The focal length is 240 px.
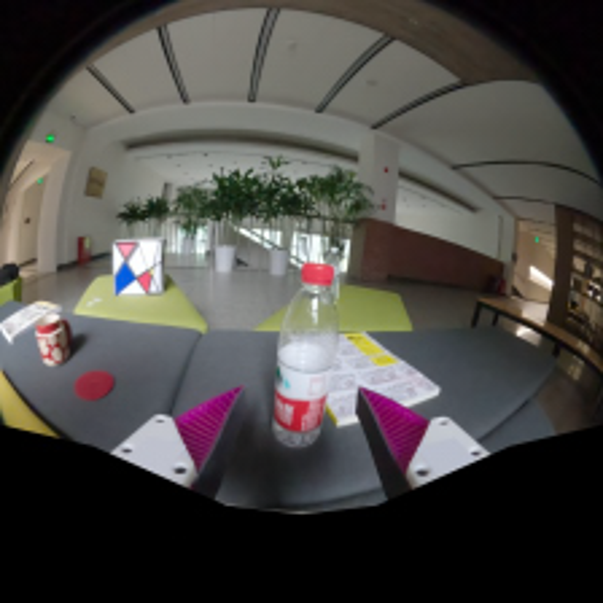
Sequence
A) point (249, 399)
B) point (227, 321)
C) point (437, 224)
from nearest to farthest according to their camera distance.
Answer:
point (249, 399), point (227, 321), point (437, 224)

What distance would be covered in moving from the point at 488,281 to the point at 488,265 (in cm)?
56.0

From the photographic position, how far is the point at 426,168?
15.485 feet

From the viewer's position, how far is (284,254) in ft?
11.96

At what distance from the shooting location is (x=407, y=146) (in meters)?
3.88

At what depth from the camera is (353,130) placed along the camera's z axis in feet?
12.11

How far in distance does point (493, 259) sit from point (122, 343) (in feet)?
28.20

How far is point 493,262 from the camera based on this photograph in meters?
5.66

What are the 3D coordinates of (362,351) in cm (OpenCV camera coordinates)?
(14.1, 11.8, 53.3)

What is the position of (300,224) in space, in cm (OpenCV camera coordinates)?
(-4.1, -189.0, 566.0)

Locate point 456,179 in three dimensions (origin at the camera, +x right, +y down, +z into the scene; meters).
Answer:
(4.235, -3.339, 4.729)

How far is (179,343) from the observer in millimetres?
488

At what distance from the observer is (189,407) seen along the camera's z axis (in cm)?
29.9

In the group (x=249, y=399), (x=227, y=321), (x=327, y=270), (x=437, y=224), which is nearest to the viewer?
(x=327, y=270)

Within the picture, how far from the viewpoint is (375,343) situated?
582 millimetres

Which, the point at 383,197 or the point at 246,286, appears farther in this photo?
the point at 383,197

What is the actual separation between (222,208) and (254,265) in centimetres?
178.6

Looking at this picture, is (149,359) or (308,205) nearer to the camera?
(149,359)

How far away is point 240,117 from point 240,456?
4985 mm

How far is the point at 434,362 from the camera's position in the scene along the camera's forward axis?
532mm

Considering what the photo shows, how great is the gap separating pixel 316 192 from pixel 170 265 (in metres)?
2.95

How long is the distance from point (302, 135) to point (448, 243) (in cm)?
426.3

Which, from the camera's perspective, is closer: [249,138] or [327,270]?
[327,270]
